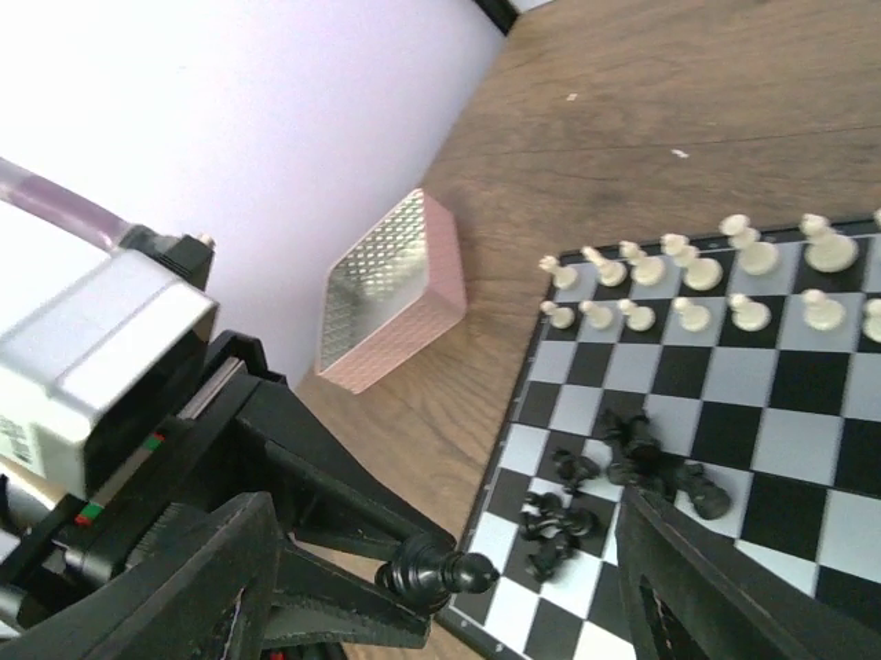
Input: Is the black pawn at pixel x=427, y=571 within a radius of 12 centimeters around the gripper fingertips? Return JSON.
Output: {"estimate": true}
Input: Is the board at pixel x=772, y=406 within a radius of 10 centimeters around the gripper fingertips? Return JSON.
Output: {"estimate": false}
